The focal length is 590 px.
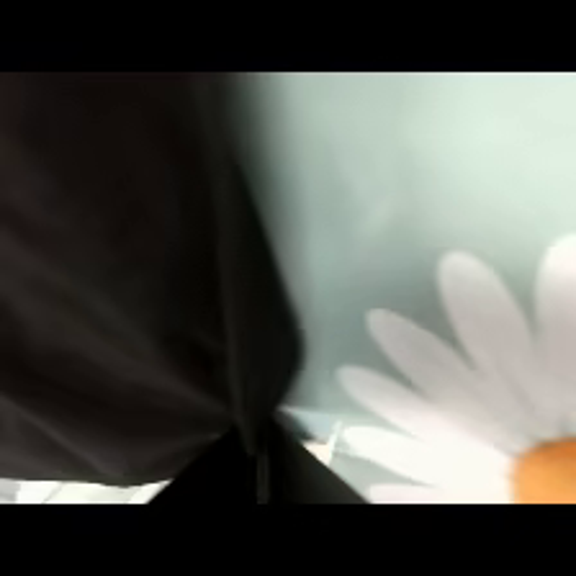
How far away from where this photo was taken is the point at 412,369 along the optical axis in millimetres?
139

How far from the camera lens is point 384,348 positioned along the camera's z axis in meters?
0.140

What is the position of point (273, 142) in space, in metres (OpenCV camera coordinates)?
(0.005, -0.036, 0.120)

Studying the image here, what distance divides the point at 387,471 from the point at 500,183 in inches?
3.86

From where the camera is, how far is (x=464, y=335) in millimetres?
124

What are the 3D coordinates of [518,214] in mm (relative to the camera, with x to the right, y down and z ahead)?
(46, -18, 101)

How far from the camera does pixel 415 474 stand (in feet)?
0.535

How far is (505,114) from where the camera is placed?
0.303 feet

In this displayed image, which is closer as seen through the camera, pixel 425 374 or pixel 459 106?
pixel 459 106

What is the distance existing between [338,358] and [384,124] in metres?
0.065

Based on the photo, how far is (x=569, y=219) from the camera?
98mm

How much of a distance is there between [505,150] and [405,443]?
8.7cm

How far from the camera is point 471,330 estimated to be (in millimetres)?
122

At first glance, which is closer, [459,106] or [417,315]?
[459,106]

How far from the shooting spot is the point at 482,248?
0.109 metres

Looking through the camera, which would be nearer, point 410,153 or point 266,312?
point 410,153

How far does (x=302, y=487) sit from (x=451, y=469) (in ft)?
0.137

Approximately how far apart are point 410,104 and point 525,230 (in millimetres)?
30

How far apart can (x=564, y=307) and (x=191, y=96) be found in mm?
82

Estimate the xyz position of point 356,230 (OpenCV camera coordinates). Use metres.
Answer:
(0.022, -0.019, 0.123)

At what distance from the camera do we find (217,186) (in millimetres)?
132
